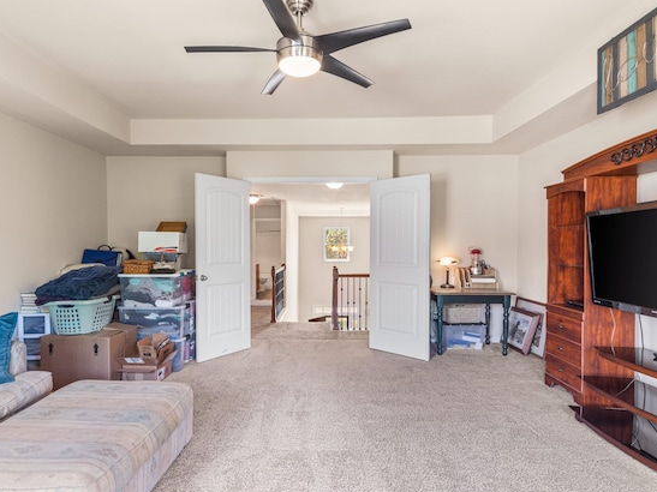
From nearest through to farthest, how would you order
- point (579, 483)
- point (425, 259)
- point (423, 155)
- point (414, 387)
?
point (579, 483)
point (414, 387)
point (425, 259)
point (423, 155)

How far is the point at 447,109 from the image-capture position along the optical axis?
3.82 meters

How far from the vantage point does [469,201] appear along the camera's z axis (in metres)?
4.66

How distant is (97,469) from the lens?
141 cm

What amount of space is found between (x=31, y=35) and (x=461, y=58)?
9.94 ft

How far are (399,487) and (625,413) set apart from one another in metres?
1.88

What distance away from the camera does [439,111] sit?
3.85m

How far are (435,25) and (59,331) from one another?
374cm

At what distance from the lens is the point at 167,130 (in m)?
4.03

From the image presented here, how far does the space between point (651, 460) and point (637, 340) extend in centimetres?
92

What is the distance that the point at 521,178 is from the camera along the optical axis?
453 cm

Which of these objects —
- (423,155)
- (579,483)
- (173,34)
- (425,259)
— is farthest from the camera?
(423,155)

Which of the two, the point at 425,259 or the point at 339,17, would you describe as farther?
the point at 425,259

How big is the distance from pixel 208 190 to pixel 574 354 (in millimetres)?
3655

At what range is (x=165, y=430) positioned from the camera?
1866mm

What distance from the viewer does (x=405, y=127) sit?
4029 mm

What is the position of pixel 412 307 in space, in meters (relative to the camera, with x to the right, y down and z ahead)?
(0.92, 0.68, 4.03)

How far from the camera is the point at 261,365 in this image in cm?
371

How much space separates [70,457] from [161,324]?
88.6 inches

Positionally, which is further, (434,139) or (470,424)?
(434,139)

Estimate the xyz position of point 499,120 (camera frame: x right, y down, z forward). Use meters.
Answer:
(1.79, -1.32, 3.86)

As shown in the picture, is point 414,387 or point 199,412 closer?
point 199,412

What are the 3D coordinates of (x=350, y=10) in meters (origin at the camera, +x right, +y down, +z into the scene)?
(0.13, -1.42, 2.16)
